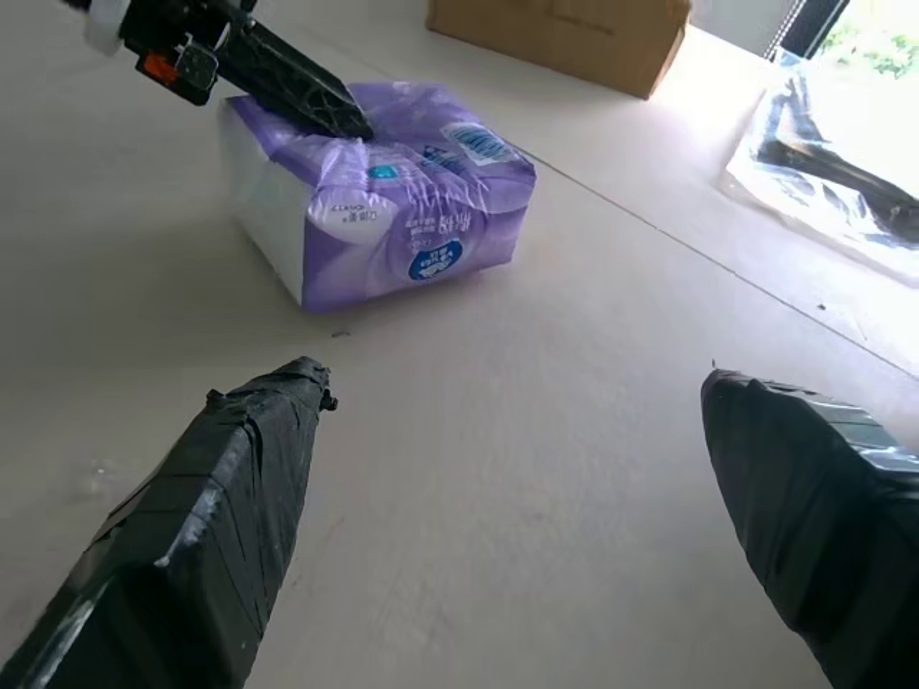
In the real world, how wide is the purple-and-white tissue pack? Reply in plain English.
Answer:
The width of the purple-and-white tissue pack is 13.8 centimetres.
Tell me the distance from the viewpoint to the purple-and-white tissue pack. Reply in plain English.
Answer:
Along the camera's viewing axis, the purple-and-white tissue pack is 22.0 centimetres out.
